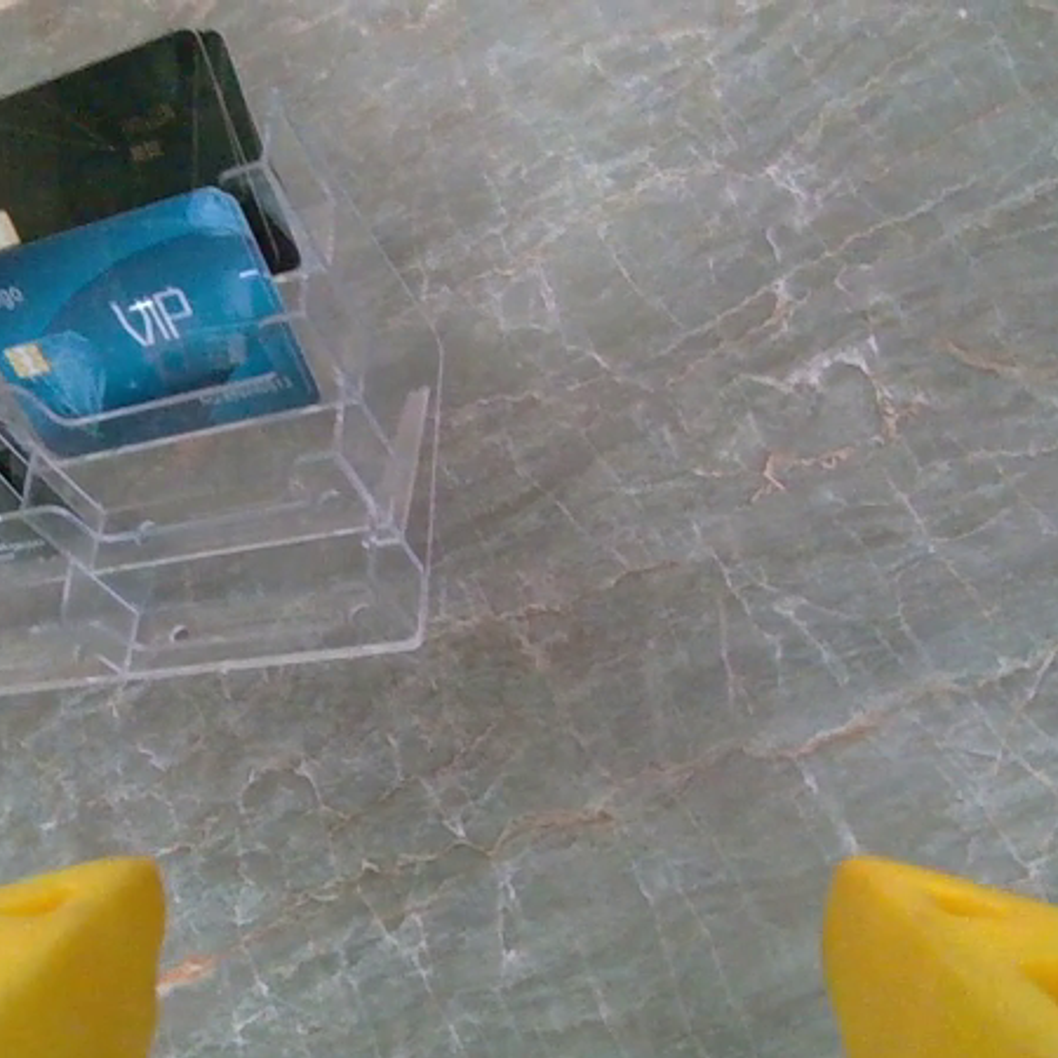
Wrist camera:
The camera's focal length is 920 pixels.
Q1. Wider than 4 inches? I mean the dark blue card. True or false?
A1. false

